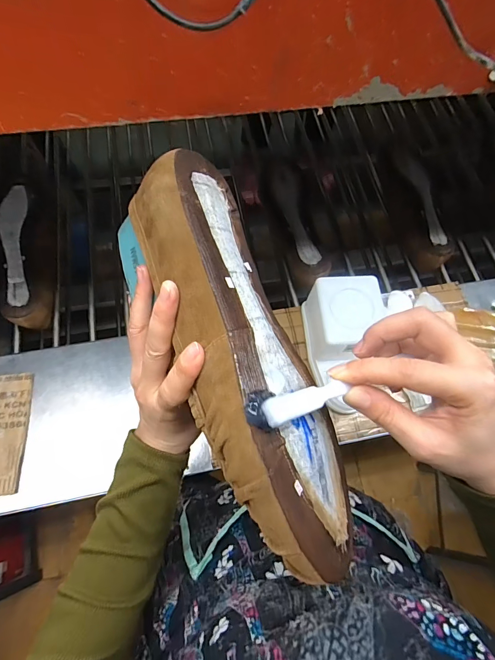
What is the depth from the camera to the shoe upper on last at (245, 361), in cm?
24.2
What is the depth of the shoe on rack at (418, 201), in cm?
72.3
